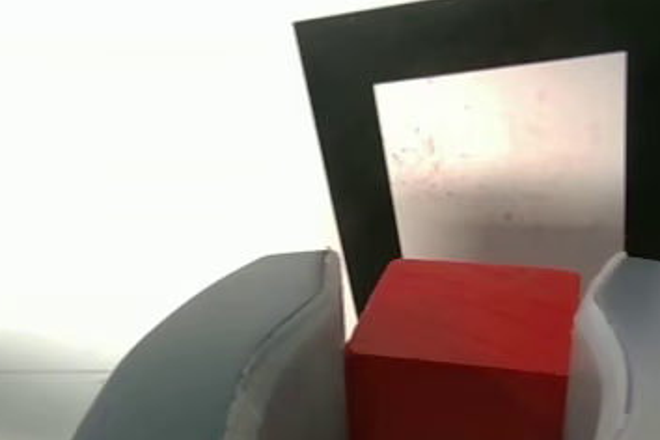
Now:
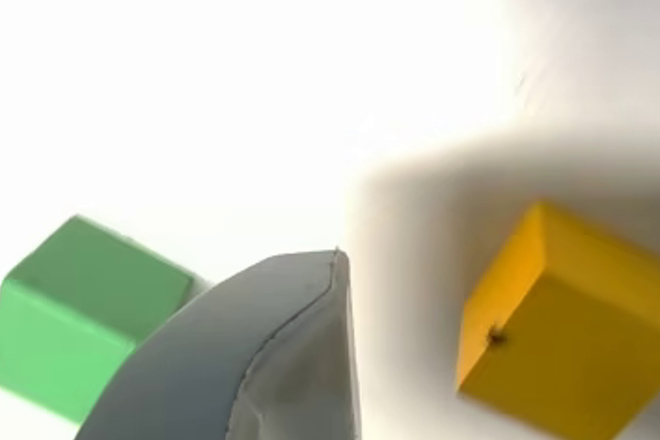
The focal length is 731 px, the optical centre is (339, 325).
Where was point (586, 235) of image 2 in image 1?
out of view
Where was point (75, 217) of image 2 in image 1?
out of view
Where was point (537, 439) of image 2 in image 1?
out of view
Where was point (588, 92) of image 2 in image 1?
out of view
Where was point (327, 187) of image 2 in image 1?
out of view
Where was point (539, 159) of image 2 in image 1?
out of view
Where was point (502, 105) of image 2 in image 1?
out of view
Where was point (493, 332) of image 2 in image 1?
out of view
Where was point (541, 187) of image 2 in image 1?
out of view
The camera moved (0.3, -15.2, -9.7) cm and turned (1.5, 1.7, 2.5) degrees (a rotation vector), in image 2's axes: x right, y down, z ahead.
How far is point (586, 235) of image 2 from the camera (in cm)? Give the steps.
In image 1: out of view, so can't triangulate
Estimated depth ~ 18.3 cm
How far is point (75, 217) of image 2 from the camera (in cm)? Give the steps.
In image 1: out of view, so can't triangulate
Estimated depth ~ 21.8 cm
